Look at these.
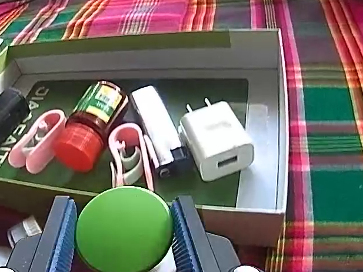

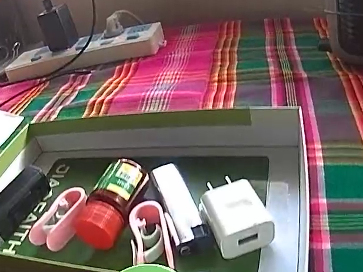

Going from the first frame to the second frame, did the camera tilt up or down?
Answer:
up
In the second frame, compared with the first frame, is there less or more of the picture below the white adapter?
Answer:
less
